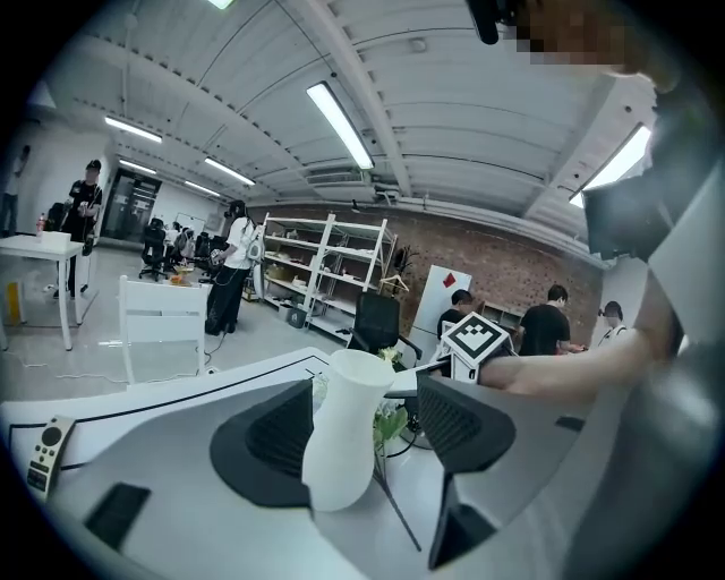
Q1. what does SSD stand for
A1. solid-state drive

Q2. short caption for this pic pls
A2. Gripper at work in a busy workshop

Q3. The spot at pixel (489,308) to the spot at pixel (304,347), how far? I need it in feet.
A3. 8.9 ft

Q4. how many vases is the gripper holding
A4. just one

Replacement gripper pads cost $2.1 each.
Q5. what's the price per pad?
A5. $2.1

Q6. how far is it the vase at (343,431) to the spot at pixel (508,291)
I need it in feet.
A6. 9.9 ft

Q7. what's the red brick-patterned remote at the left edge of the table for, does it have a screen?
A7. The remote on the left isn't red or brick-patterned, it's a light gold-beige one with dark buttons, and no screen is visible.

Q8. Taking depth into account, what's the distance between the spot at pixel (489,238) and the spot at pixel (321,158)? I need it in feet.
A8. 10.2 ft

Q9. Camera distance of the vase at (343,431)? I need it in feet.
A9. 0.4 ft

